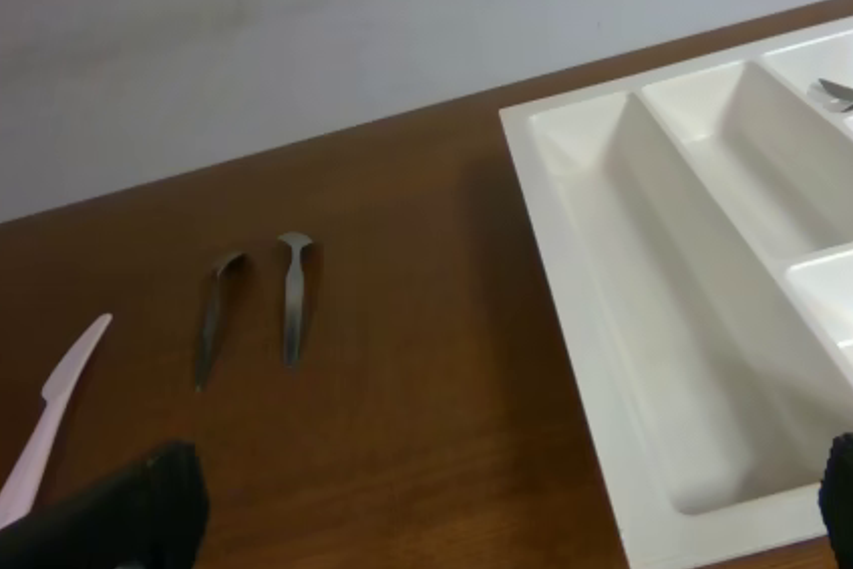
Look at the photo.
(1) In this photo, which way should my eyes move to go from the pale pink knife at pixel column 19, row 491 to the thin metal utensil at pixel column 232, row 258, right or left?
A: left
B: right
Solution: B: right
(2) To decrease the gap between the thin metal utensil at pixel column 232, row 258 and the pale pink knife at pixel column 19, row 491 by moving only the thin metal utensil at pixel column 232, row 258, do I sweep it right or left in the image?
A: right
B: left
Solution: B: left
